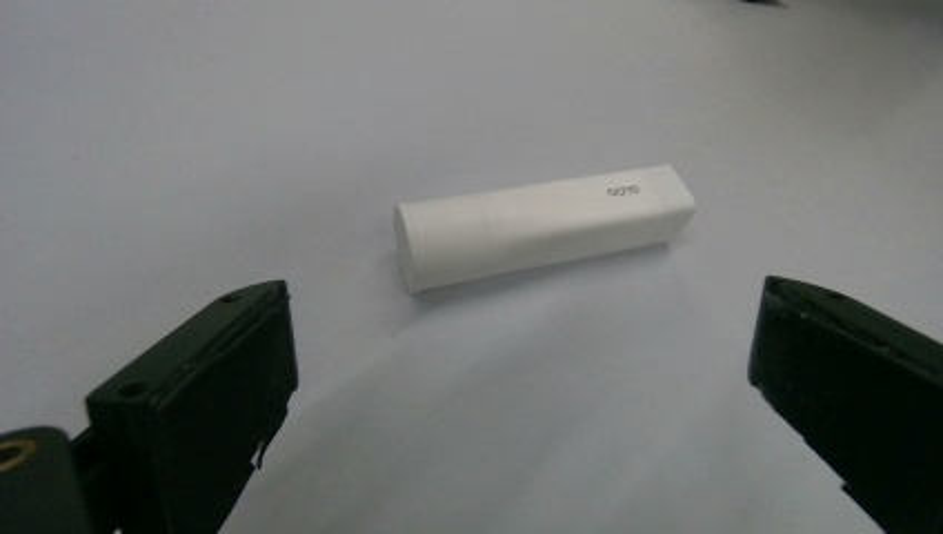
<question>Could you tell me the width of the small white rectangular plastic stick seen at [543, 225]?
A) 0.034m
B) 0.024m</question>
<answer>B</answer>
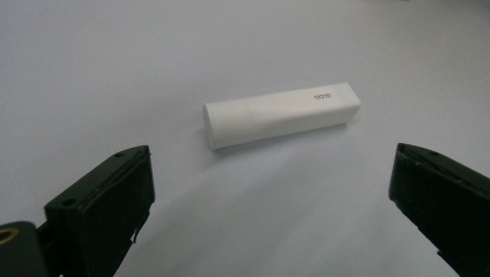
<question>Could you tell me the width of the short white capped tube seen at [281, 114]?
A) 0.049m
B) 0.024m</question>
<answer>B</answer>
